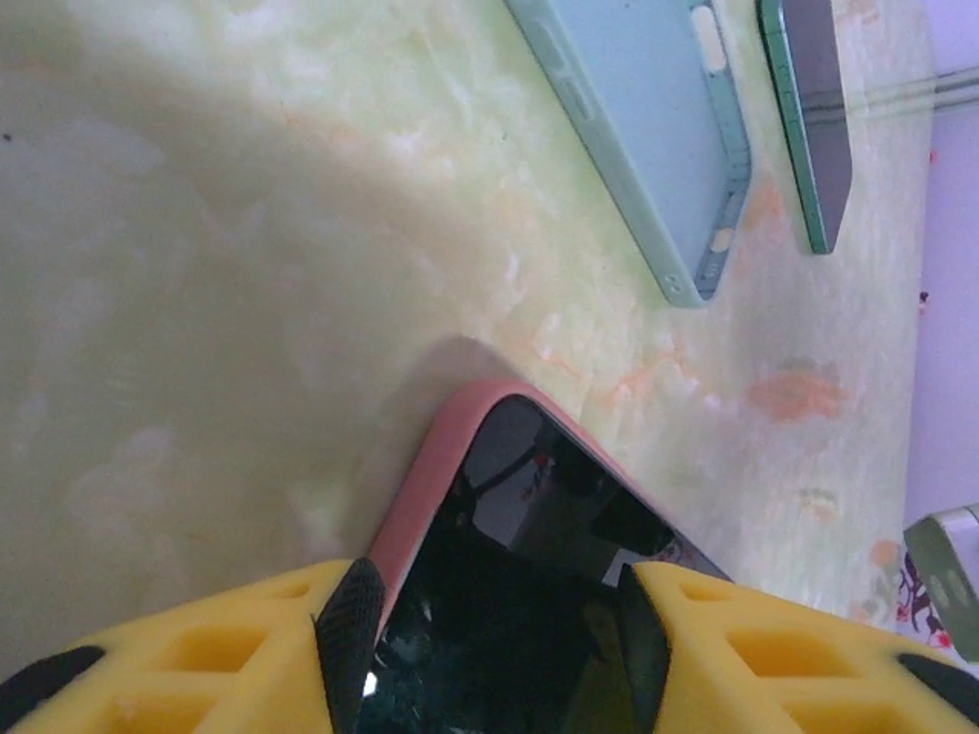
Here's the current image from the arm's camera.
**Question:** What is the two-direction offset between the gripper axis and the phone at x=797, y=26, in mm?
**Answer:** It's 124 mm to the right and 75 mm up.

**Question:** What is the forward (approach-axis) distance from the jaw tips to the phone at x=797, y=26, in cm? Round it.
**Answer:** That'd be 22 cm.

